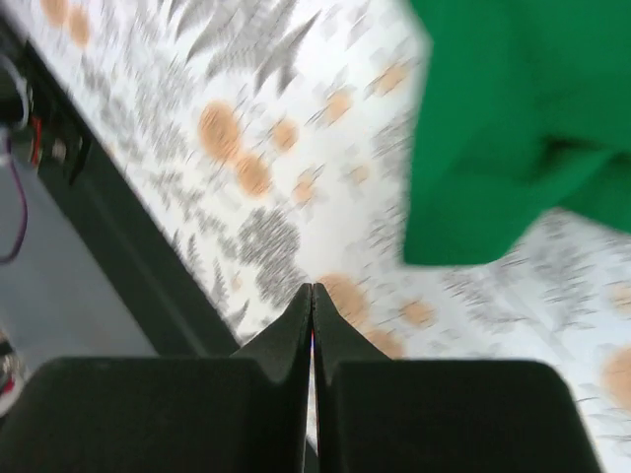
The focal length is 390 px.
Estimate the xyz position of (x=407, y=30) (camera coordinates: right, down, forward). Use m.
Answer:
(0.046, -0.106, 0.193)

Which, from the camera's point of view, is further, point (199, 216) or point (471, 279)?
point (199, 216)

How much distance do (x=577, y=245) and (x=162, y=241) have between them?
31.0cm

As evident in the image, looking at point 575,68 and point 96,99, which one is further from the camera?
point 96,99

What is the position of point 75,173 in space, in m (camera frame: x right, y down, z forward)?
(-0.244, -0.068, 0.389)

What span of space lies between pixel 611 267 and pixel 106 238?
413 mm

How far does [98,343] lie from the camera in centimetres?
47.1

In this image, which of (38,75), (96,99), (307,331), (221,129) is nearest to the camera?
(307,331)

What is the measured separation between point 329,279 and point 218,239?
102 mm

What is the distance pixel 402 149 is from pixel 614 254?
11.1 cm

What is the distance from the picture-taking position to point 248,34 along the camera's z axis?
242mm

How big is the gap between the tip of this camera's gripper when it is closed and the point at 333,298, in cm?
11.7

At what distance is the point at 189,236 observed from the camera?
0.325 m

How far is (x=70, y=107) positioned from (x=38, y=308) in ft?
1.053

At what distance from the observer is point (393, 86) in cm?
20.4

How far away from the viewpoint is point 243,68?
251 mm

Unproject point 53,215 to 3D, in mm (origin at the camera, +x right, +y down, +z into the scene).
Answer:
(-304, -30, 444)

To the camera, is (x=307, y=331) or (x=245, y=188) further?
(x=245, y=188)

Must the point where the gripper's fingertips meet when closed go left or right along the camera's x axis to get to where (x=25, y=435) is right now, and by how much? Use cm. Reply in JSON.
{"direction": "left", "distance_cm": 2.2}

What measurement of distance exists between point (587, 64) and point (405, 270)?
131 millimetres

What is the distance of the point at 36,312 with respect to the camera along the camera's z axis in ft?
1.795

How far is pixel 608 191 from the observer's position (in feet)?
0.522

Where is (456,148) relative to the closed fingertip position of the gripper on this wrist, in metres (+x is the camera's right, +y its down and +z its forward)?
(0.061, -0.058, 0.014)

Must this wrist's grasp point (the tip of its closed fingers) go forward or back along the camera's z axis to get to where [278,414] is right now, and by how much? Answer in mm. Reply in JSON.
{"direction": "back", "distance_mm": 99}

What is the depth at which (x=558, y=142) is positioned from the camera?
0.156 m

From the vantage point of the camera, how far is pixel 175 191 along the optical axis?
1.043ft

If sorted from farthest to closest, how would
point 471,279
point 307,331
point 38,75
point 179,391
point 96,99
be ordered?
point 38,75 → point 96,99 → point 471,279 → point 307,331 → point 179,391
